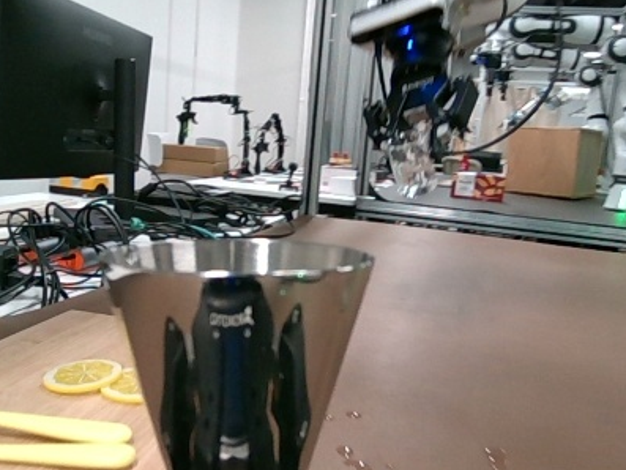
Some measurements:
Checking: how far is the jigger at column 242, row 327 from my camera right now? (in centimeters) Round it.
9
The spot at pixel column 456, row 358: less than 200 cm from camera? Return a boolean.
True
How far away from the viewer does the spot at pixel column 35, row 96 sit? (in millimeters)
997
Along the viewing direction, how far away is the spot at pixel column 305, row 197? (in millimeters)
1606
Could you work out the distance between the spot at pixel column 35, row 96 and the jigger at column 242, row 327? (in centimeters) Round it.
104
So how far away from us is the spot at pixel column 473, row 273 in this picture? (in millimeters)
1069
